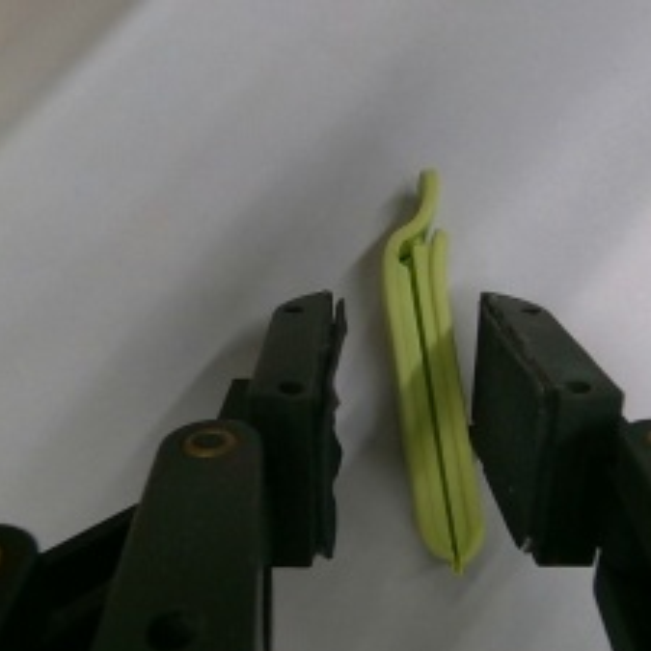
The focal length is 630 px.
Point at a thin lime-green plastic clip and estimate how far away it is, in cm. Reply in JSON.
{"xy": [438, 455], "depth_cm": 10.8}
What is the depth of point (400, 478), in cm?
11.0
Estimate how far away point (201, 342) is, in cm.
11.4
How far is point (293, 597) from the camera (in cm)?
10.7
